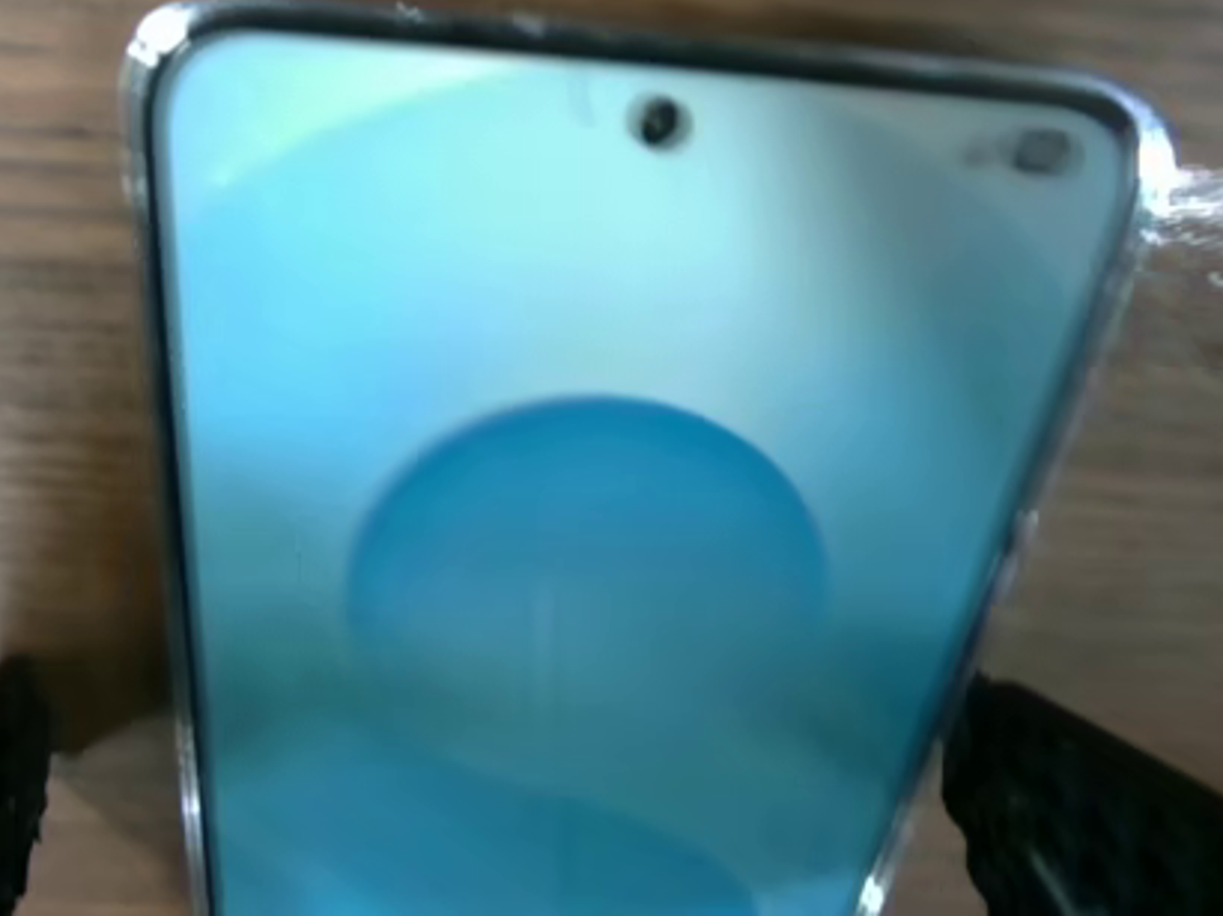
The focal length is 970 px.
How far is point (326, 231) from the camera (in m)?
0.069
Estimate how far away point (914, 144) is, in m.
0.066
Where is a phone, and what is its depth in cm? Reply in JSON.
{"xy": [636, 305], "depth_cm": 7.1}
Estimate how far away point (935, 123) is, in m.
0.066
